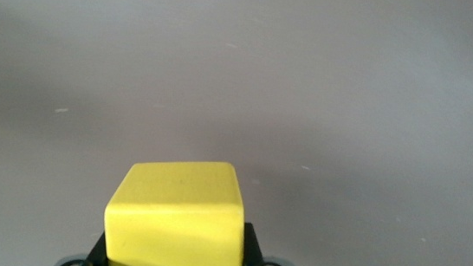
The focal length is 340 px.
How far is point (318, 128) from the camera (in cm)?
34.1
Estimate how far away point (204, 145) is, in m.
0.353
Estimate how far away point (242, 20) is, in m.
0.324
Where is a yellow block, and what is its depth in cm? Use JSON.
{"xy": [175, 214], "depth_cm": 12.1}
